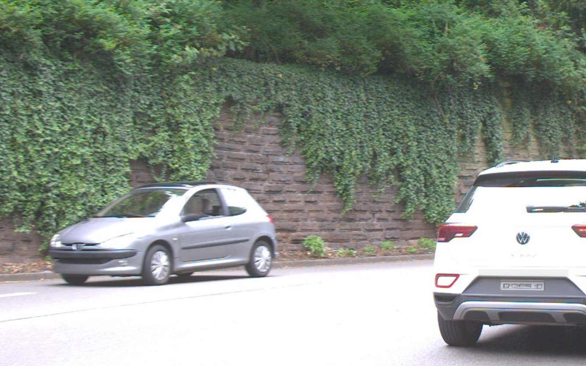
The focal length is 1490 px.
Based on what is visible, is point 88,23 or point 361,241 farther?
point 361,241

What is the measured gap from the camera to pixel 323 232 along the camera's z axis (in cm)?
2903

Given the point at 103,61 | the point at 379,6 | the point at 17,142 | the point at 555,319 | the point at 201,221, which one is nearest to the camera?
the point at 555,319

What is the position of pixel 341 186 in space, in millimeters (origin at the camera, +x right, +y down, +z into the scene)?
(947, 77, 29419)

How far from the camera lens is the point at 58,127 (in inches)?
946

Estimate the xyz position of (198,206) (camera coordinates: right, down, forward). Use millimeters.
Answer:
(-1408, 343, 22318)

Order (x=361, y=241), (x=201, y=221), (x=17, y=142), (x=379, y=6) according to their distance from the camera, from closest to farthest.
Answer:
(x=201, y=221), (x=17, y=142), (x=361, y=241), (x=379, y=6)

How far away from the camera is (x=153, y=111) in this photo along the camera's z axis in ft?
84.9

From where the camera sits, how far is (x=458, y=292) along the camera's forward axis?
11.3 meters

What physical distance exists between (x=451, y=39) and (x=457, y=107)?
1470mm

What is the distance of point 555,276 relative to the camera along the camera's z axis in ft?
35.9

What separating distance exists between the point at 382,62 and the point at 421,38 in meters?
1.15

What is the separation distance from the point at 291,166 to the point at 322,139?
0.94 metres

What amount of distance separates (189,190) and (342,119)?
316 inches

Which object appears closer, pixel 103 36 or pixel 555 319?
pixel 555 319

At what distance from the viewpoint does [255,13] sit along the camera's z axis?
28099 mm

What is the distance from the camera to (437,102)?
3176cm

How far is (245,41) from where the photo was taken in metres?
26.9

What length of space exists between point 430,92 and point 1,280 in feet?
42.6

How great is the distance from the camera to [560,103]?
35106 millimetres

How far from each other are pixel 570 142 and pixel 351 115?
7.68 metres

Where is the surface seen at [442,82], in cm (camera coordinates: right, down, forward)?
(321, -215, 3205)

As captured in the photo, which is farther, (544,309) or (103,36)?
(103,36)
